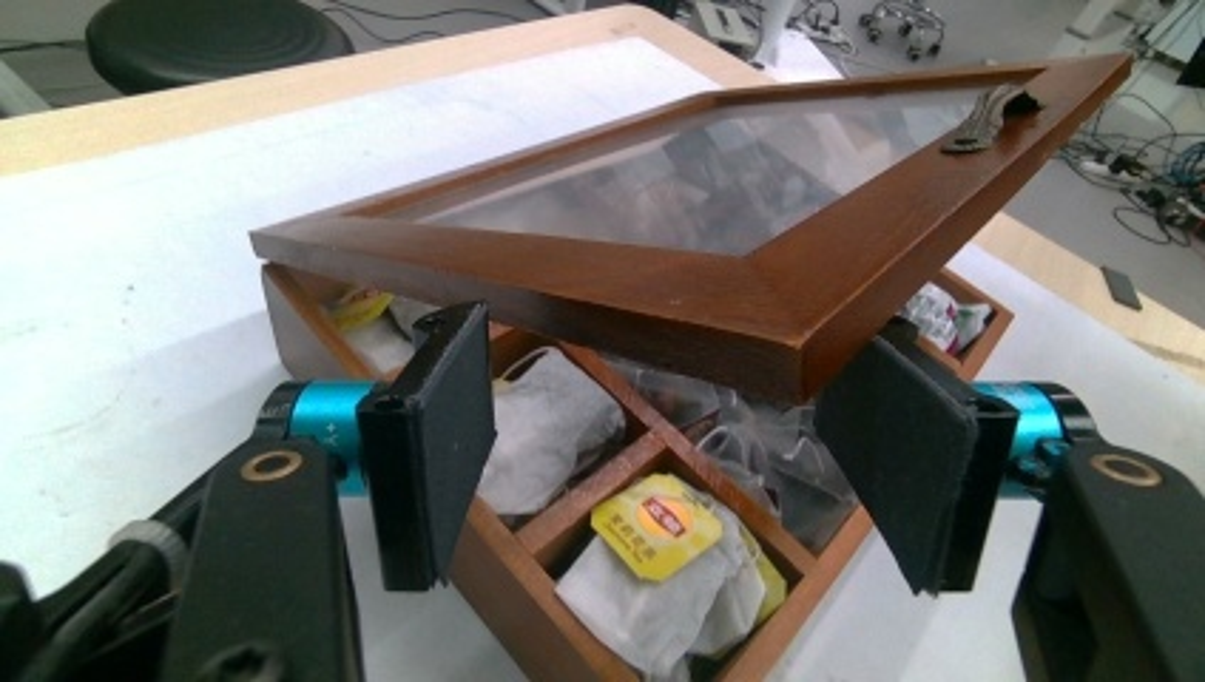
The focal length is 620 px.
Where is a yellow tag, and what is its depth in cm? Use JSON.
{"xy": [655, 521], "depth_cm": 17.5}
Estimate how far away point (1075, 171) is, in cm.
226.4
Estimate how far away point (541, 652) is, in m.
0.167
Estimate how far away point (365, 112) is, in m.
0.367
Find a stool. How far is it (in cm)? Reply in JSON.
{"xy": [166, 44], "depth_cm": 77.4}
